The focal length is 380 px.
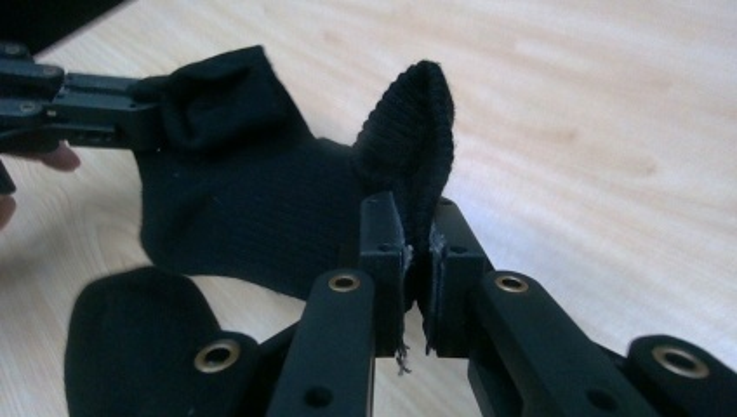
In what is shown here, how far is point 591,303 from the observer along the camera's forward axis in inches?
6.55

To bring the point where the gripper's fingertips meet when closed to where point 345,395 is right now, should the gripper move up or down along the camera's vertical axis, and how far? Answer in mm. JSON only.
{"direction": "down", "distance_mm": 17}

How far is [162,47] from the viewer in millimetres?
358

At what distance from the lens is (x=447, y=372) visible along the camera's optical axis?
16.2 cm

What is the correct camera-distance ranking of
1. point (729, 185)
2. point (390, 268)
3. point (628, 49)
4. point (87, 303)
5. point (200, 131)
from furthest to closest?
point (628, 49), point (87, 303), point (729, 185), point (200, 131), point (390, 268)

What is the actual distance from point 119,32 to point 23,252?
0.859ft

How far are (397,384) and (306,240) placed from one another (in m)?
0.081

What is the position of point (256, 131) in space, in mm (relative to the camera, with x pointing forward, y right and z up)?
(162, -48, 33)

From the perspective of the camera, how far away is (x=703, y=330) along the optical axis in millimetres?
153

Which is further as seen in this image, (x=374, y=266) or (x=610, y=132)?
(x=610, y=132)

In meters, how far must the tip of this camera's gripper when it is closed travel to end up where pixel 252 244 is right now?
0.065

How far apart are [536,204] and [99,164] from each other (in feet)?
0.992

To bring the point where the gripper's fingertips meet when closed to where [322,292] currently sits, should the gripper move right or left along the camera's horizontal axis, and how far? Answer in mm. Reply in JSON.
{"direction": "left", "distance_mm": 17}

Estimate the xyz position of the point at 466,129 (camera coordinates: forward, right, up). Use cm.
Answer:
(23.4, 6.1, 4.9)

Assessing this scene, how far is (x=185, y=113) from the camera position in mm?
170

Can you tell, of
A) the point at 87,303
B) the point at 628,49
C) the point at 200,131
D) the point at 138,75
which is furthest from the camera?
the point at 138,75

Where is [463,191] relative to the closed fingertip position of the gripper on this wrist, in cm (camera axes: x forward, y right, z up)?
(9.7, 4.4, 1.5)

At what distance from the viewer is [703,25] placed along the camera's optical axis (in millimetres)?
246

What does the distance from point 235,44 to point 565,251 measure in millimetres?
313

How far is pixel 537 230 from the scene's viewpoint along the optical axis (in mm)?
190

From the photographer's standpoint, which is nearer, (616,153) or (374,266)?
(374,266)

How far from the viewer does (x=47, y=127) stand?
15.8 cm

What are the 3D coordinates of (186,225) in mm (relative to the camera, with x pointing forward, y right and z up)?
(163, -79, -7)

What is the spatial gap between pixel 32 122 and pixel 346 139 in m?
0.156

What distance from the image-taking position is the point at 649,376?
0.168 feet

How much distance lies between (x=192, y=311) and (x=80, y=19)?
0.460 m

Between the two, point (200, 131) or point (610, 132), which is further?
point (610, 132)
